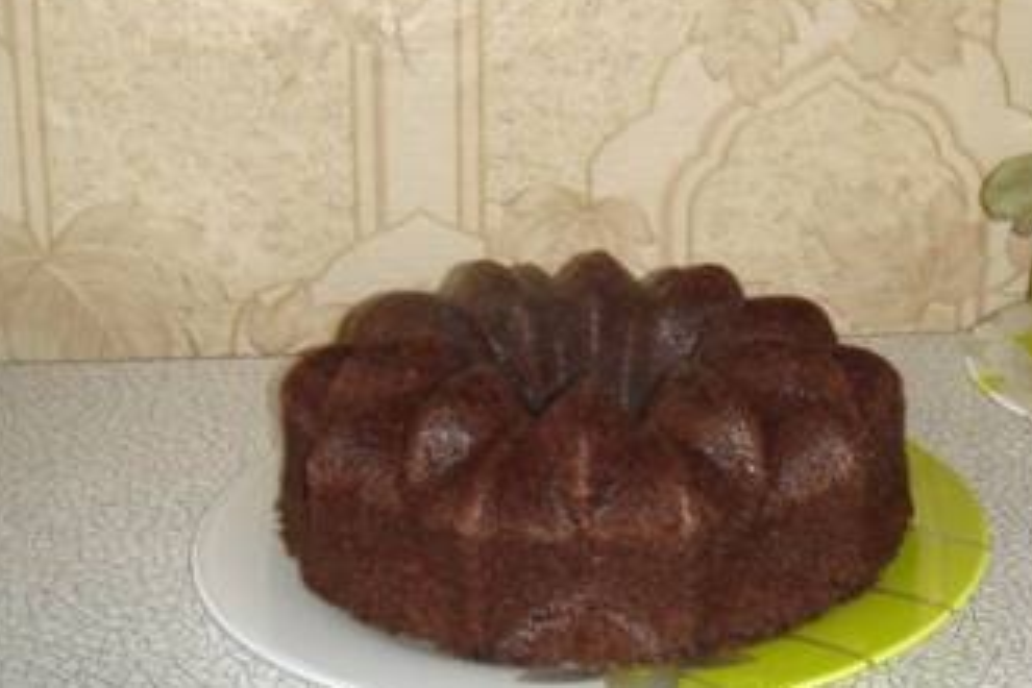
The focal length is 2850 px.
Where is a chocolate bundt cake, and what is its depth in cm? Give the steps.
Location: (592, 467)
Edges: (286, 461), (905, 467)
Size in the image = √((905 − 286)² + (467 − 461)²) = 619 px
Actual size ≈ 22.9 cm
Depth = focal length × actual size ÷ size in the image = 2850 × 22.9 ÷ 619 = 105.4 cm
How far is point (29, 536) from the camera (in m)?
1.108
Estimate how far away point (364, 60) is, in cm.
130.7
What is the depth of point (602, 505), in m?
1.024
